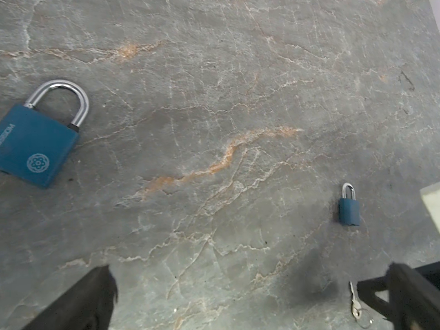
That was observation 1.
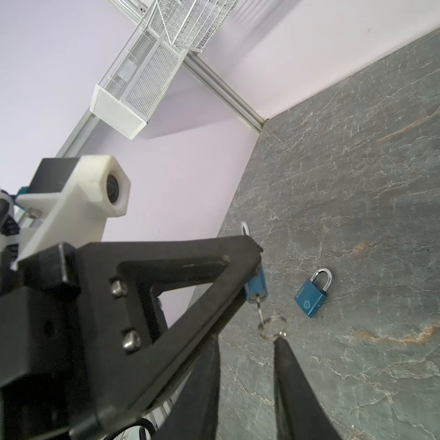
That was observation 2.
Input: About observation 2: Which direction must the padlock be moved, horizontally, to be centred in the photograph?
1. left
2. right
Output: 1
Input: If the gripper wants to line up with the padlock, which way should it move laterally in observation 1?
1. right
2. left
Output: 2
